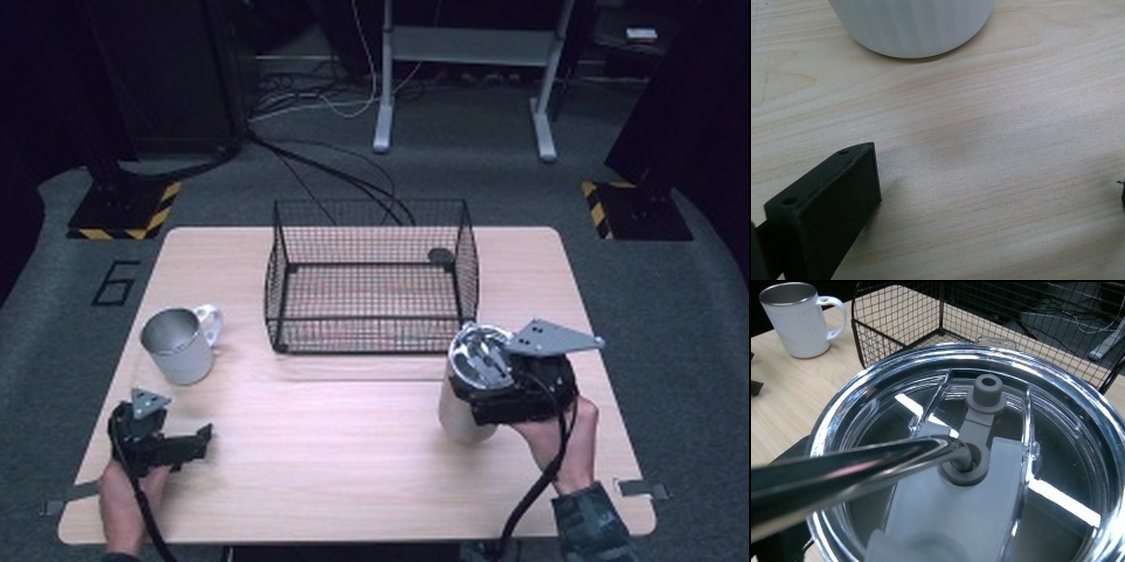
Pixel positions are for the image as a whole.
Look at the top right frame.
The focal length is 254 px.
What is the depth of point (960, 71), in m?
0.123
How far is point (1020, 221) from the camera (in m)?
0.094
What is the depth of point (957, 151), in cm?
10.6
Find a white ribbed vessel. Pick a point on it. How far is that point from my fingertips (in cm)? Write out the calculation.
Where the fingertips would meet: pixel (1000, 154), depth: about 11.2 cm
White ribbed vessel: pixel (910, 27), depth: about 10.6 cm
Forward = object depth - fingertip depth = 10.6 - 11.2 = -0.6 cm
Right of the fingertips: about -3.9 cm
Down from the fingertips: about -5.4 cm
Straight-line distance = sqrt(forward^2 + right^2 + down^2) = sqrt((-0.6)^2 + (-3.9)^2 + (-5.4)^2) = 6.7 cm
